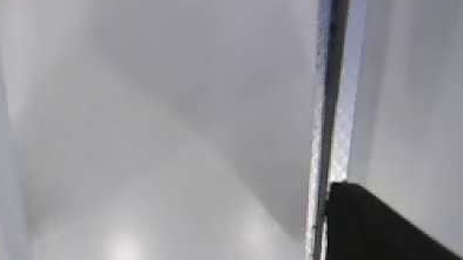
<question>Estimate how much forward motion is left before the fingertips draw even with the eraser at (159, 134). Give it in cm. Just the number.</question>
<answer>1.4</answer>
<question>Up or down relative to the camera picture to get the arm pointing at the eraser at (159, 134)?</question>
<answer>up</answer>
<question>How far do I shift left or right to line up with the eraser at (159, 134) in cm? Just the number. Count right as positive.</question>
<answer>0.1</answer>
